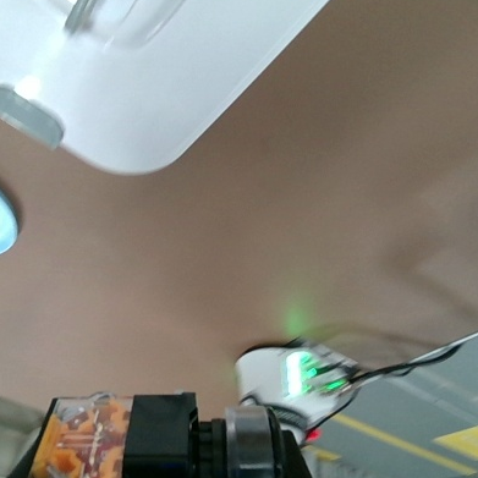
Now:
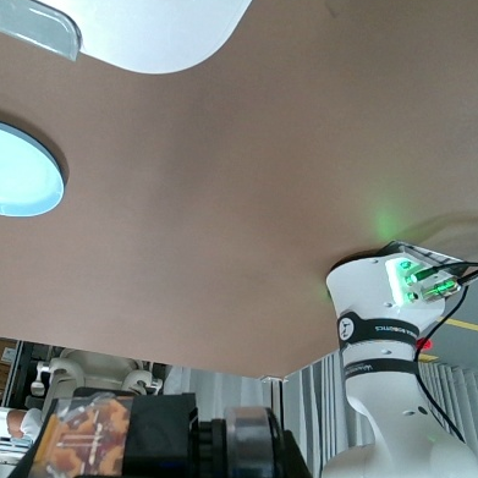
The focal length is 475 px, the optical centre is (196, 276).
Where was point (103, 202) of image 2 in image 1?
[48, 257]
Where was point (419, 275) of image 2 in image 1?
[318, 371]
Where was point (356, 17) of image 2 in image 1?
[283, 156]
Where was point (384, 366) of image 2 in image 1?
hidden
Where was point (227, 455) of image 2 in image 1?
moved
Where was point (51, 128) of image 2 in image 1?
[17, 185]
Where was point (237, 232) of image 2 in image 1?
[165, 306]
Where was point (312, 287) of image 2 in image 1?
[224, 367]
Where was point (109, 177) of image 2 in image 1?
[59, 237]
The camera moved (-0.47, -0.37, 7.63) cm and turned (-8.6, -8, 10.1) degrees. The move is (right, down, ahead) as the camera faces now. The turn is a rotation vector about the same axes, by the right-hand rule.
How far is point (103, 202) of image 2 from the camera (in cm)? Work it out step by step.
Match in image 1: (48, 257)
Lens distortion: small
Corrected for the turn = (48, 257) rotated by (8.6, 8, -10.1) degrees = (109, 207)
Parallax in x = 109 - 103 = 6 px, too small to triangulate
Estimated depth ≈ 69.5 cm
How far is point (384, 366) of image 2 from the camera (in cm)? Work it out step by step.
Match in image 1: hidden, so can't triangulate
Estimated depth ≈ 68.0 cm
